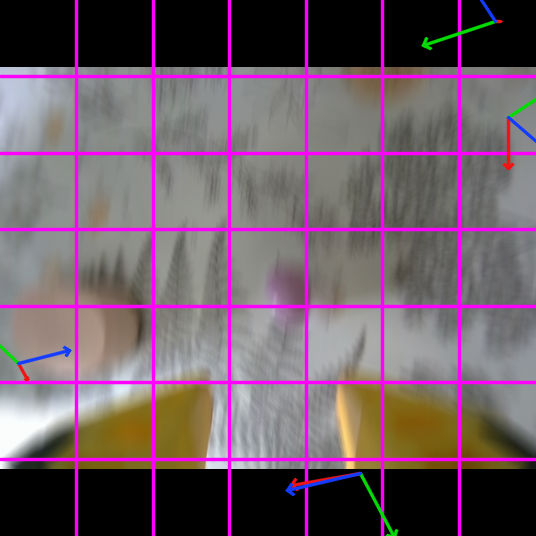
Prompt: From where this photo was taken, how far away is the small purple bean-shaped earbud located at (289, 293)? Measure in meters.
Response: 0.120 metres.

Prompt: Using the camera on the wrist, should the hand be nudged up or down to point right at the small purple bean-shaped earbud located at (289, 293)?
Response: Up.

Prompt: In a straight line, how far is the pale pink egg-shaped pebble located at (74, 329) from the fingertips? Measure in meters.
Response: 0.095 metres.

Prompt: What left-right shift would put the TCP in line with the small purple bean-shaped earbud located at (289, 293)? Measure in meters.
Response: Right 0.006 metres.

